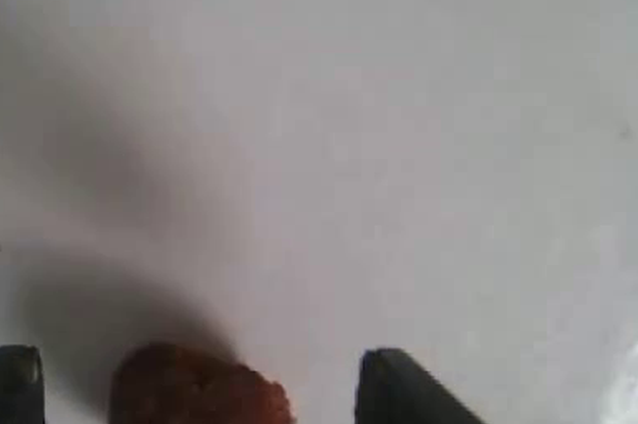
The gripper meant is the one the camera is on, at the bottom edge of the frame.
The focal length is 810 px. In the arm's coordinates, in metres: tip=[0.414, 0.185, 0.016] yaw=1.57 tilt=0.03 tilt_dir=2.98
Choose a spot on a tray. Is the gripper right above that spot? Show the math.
Tray: pixel (335, 63)
Spot straight below the gripper: (205, 309)
Offset right in the picture ~ 0.021 m
Offset up in the picture ~ 0.045 m
Picture right, in the arm's axes = (cos(yaw), sin(yaw)) = (cos(1.57), sin(1.57)) = (0.001, 1.000)
Picture up, in the arm's axes = (-sin(yaw), cos(yaw)) = (-1.000, 0.001)
Move = offset right * picture right + offset up * picture up = 0.021 * (0.001, 1.000) + 0.045 * (-1.000, 0.001) = (-0.045, 0.021) m
Target = tip + move = (0.414, 0.185) + (-0.045, 0.021) = (0.369, 0.206) m
Distance to move = sqrt((-0.045)**2 + 0.021**2) = 0.050 m
Lined up (within 0.02 m)? 0.050 >= 0.02, so no
